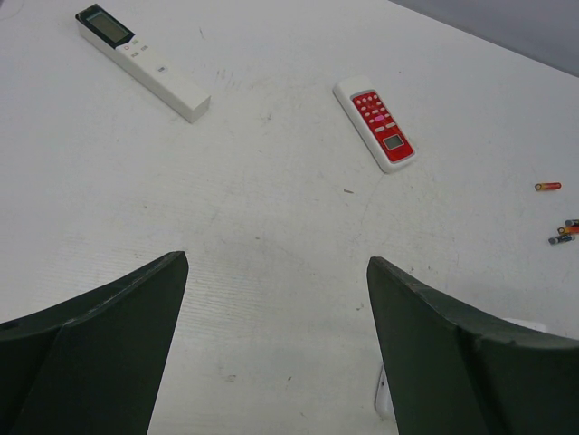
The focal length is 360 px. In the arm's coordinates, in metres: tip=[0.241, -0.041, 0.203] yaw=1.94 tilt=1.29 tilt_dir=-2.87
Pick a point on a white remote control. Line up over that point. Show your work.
White remote control: pixel (161, 77)
Spot straight below the gripper: (216, 317)
Gap right in the image ≈ -0.080 m
Gap up in the image ≈ 0.227 m
Image right, in the arm's axes = (cos(yaw), sin(yaw)) = (cos(1.94), sin(1.94)) = (-0.361, 0.933)
Image up, in the arm's axes = (-sin(yaw), cos(yaw)) = (-0.933, -0.361)
Move = gap right * image right + gap up * image up = -0.080 * (-0.361, 0.933) + 0.227 * (-0.933, -0.361) = (-0.183, -0.157) m
New position = tip + move = (0.241, -0.041) + (-0.183, -0.157) = (0.058, -0.198) m
Length of the move = sqrt((-0.183)^2 + (-0.157)^2) = 0.241 m
Lined up before the move (within 0.02 m)? 0.241 >= 0.02, so no
